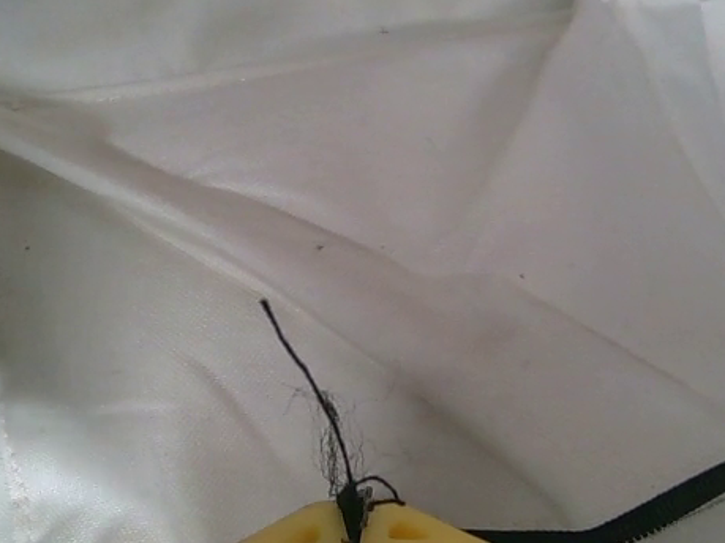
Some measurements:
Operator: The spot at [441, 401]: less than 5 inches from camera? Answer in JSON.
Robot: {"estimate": false}
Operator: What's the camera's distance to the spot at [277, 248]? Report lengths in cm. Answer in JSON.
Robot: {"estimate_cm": 19.2}
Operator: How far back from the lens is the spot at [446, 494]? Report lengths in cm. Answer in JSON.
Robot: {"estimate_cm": 18.0}
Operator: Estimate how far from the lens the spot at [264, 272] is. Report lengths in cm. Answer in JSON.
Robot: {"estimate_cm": 19.1}
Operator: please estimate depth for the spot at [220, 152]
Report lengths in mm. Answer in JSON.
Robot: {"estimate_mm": 200}
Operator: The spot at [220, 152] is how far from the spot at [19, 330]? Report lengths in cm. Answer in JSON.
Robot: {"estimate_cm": 8.2}
